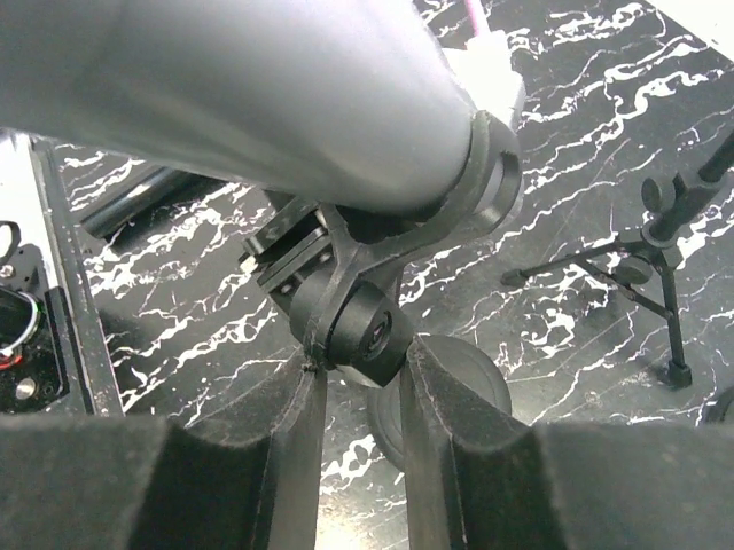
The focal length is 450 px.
the small knob near column 658, row 191, width
I need it in cm. Leave out the unit.
1.8
I'm wondering how far the tripod stand near column 681, row 197 is from the small knob near column 658, row 191. I need it in cm. Leave out the unit.
1.4
How far off is the small knob near column 658, row 191 from whoever took this picture, in cm? Leave out the unit.
24.5
